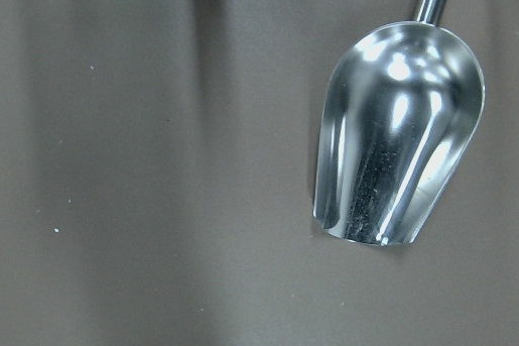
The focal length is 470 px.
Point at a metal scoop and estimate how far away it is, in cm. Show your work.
Position in the image: (405, 101)
Edge pixels: (339, 64), (473, 131)
Size in the image = sqrt((473 - 339)**2 + (131 - 64)**2) = 150 px
Physical size ~ 9.7 cm
Depth = focal length * physical size / size in the image = 470 * 9.7 / 150 = 30.4 cm
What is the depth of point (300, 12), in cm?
32.4
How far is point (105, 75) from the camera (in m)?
0.328
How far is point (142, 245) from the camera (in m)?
0.334
